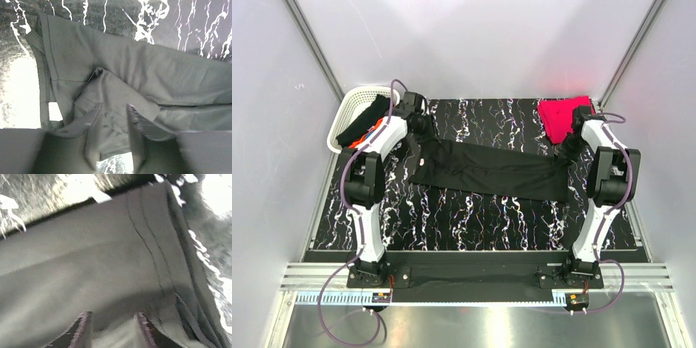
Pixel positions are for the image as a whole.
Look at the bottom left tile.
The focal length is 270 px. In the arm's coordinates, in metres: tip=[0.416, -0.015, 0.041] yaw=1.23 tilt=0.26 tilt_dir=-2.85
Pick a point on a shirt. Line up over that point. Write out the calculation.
Shirt: pixel (31, 294)
Spot straight below the gripper: (121, 281)
Offset right in the image: about -0.066 m
Offset up in the image: about -0.018 m
Image right, in the arm's axes = (cos(yaw), sin(yaw)) = (cos(1.23), sin(1.23)) = (0.334, 0.942)
Image up, in the arm's axes = (-sin(yaw), cos(yaw)) = (-0.942, 0.334)
Move = offset right * image right + offset up * image up = -0.066 * (0.334, 0.942) + (-0.018) * (-0.942, 0.334) = (-0.005, -0.068) m
New position = tip + move = (0.416, -0.015) + (-0.005, -0.068) = (0.411, -0.083) m
Distance to move = sqrt((-0.005)^2 + (-0.068)^2) = 0.068 m
Lined up before the move (within 0.02 m)? 0.068 >= 0.02, so no
